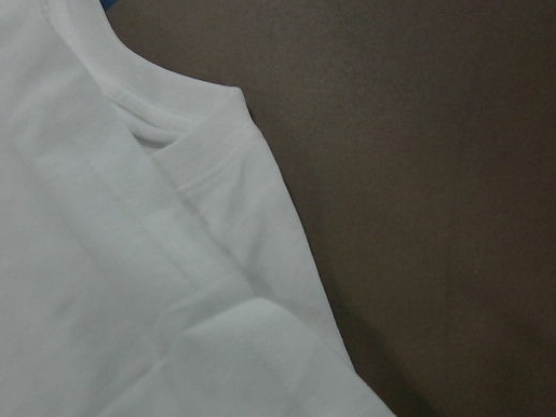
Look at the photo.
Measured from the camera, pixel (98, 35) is 25.4 centimeters away.
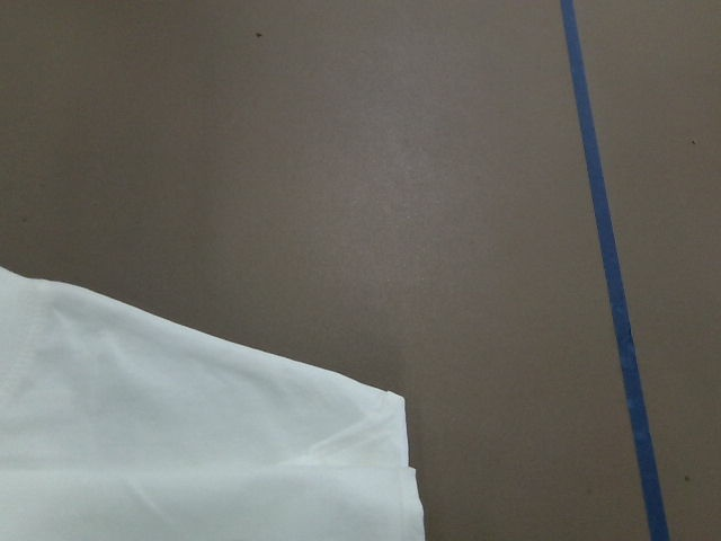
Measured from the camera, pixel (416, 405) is 26.4 centimeters away.
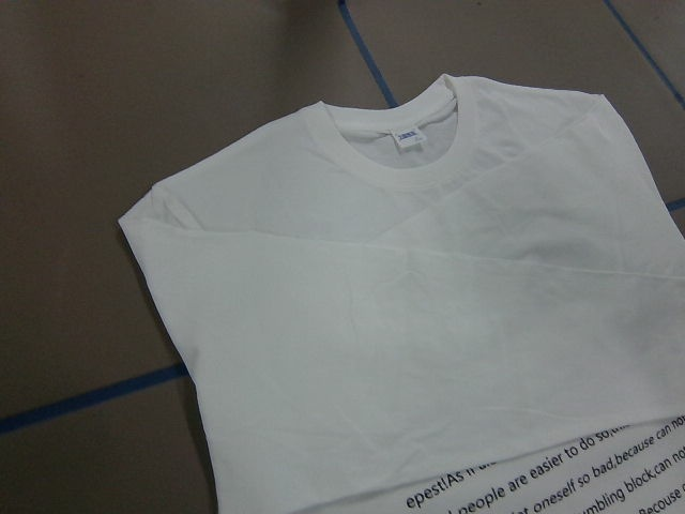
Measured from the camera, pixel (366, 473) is 34.8 centimeters away.
